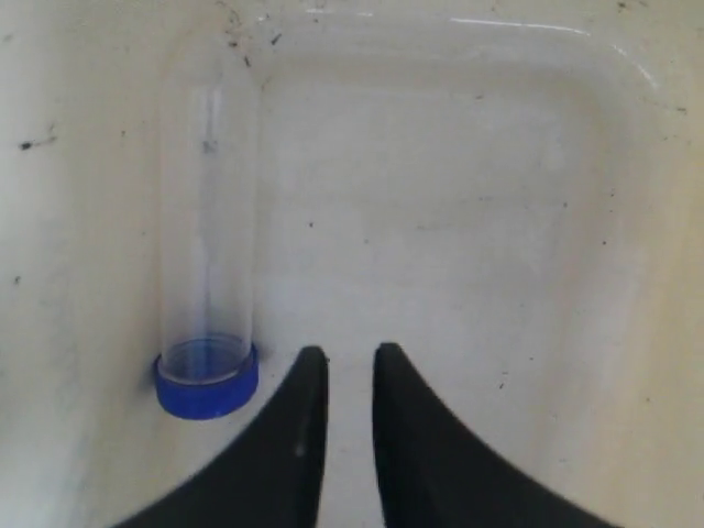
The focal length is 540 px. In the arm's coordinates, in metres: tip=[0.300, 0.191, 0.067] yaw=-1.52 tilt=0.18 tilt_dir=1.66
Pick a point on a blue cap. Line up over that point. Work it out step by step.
Blue cap: at (184, 400)
Going straight down, the gripper lands at: (382, 267)
Gap right in the picture ≈ -0.059 m
Gap up in the picture ≈ -0.040 m
Picture right, in the arm's axes = (cos(yaw), sin(yaw)) = (cos(-1.52), sin(-1.52)) = (0.051, -0.999)
Picture up, in the arm's axes = (-sin(yaw), cos(yaw)) = (0.999, 0.051)
Move = gap right × picture right + gap up × picture up = -0.059 × (0.051, -0.999) + (-0.040) × (0.999, 0.051) = (-0.043, 0.057) m
New position = tip + move = (0.300, 0.191) + (-0.043, 0.057) = (0.257, 0.248) m
Length of the move = √((-0.043)² + 0.057²) = 0.071 m
Already lined up (within 0.02 m)? 0.071 ≥ 0.02, so no
